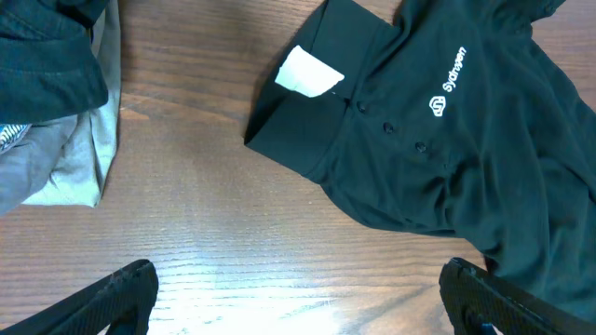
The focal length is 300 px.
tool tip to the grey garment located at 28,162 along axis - 4 inches
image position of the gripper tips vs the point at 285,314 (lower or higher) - higher
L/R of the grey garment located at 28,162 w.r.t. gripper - left
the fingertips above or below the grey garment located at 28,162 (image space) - below
